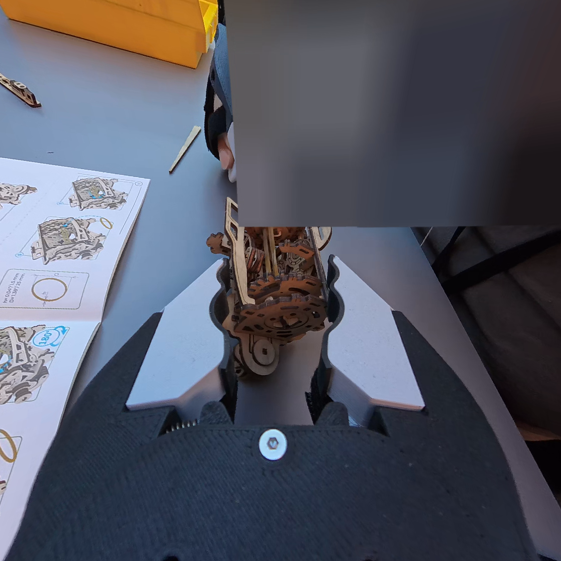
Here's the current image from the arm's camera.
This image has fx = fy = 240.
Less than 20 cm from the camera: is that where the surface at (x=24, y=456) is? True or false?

true

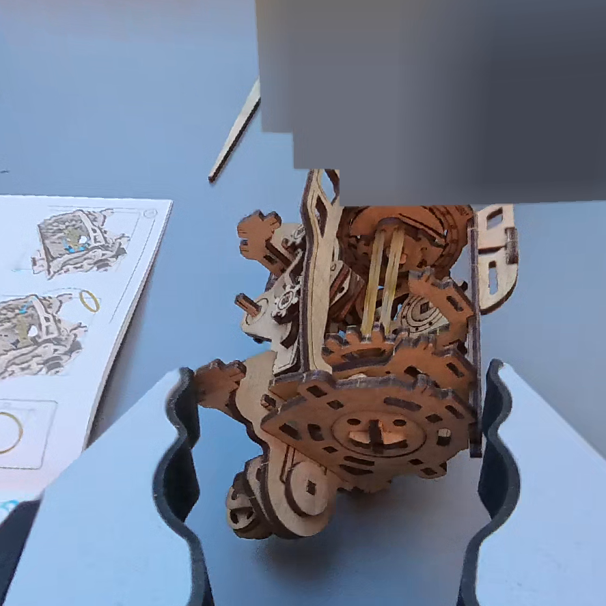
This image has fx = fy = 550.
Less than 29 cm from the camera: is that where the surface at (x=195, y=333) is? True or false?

true

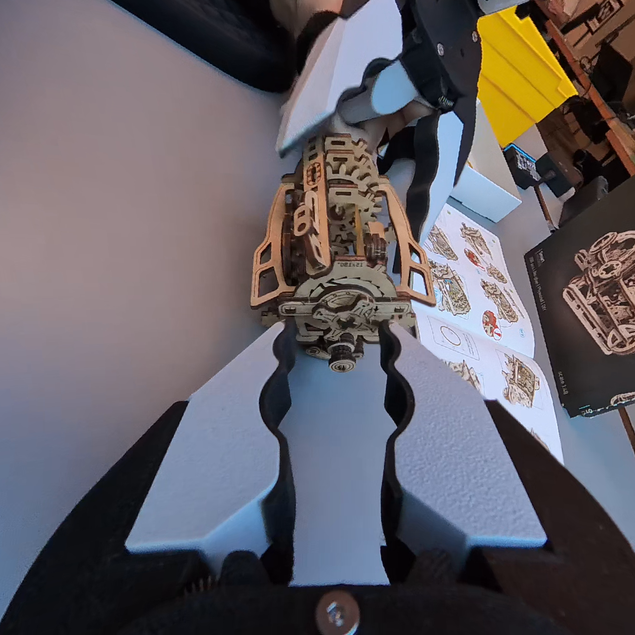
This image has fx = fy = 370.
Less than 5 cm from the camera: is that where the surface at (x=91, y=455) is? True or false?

false

